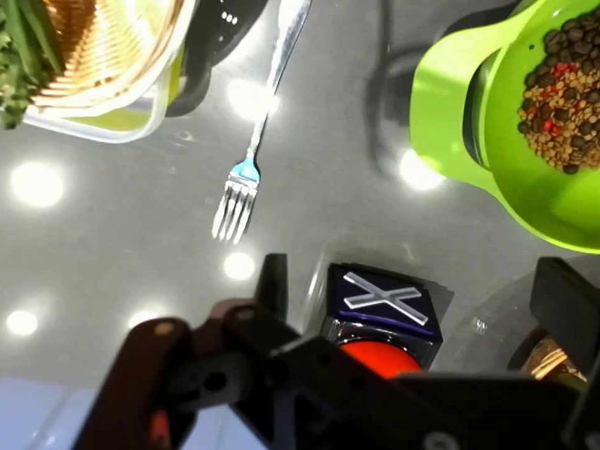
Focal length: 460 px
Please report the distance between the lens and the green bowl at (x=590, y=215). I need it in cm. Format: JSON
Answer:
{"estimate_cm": 33.0}
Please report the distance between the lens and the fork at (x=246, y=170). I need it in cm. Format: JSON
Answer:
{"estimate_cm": 37.6}
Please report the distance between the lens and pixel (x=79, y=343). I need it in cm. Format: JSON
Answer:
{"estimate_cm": 47.7}
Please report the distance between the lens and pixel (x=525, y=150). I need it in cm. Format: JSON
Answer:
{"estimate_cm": 34.4}
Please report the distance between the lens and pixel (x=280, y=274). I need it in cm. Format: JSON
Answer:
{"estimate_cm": 14.1}
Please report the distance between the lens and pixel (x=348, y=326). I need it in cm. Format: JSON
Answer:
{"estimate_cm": 35.0}
